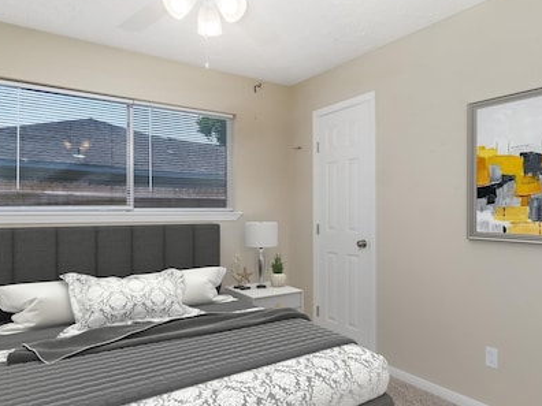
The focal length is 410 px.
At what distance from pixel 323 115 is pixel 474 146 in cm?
164

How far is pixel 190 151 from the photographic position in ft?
12.9

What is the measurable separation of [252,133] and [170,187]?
3.27 ft

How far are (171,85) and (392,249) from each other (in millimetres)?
2368

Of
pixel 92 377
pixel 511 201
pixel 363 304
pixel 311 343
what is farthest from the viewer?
pixel 363 304

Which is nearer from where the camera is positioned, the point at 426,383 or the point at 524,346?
the point at 524,346

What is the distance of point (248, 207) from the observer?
4.13 metres

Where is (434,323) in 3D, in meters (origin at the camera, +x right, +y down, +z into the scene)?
(1.19, 0.88, 2.90)

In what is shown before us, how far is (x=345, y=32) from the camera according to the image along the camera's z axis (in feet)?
10.2

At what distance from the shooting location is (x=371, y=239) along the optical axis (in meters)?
3.43

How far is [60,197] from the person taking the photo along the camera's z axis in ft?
11.0

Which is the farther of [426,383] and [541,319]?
[426,383]

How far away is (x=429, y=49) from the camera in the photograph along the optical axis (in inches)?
118

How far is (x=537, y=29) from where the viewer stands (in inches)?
94.3

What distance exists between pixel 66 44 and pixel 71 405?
9.27 ft

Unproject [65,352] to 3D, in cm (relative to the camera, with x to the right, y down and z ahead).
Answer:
(-94, 69, 189)

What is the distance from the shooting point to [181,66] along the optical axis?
3803mm

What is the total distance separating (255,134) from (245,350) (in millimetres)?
2671

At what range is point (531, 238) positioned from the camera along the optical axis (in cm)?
234

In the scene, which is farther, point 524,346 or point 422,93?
point 422,93

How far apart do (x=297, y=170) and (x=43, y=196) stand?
232cm

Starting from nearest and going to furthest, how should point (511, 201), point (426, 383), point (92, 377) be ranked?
point (92, 377) < point (511, 201) < point (426, 383)

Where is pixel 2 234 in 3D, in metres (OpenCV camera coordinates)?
(-1.84, 0.22, 2.90)
